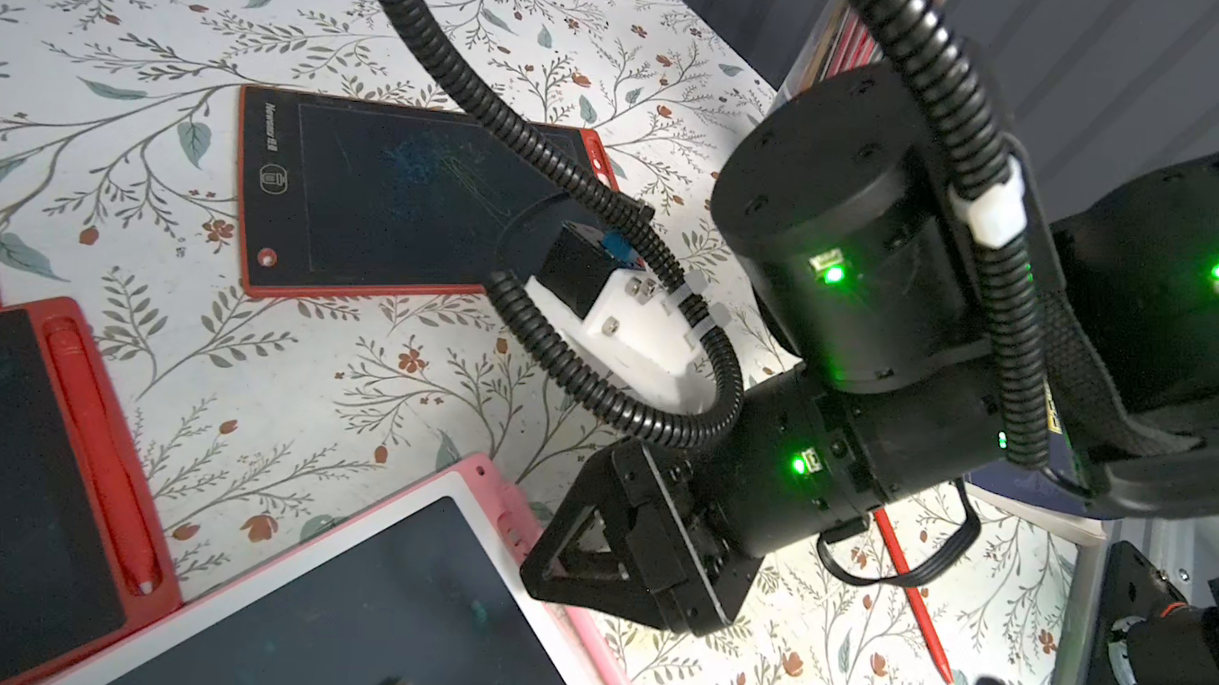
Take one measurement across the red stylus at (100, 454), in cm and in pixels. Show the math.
Actual size ≈ 12.1 cm
Edges: (54, 319), (148, 593)
Size in pixels = √((148 - 54)² + (593 - 319)²) = 290 px
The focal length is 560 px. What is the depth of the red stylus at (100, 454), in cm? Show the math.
Distance = focal length · actual size / size in pixels = 560 · 12.1 / 290 = 23.4 cm
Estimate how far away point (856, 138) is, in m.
0.12
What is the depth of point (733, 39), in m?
0.67
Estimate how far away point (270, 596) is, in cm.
22.2
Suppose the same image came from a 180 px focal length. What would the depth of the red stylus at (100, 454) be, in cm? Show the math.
Distance = focal length · actual size / size in pixels = 180 · 12.1 / 290 = 7.5 cm
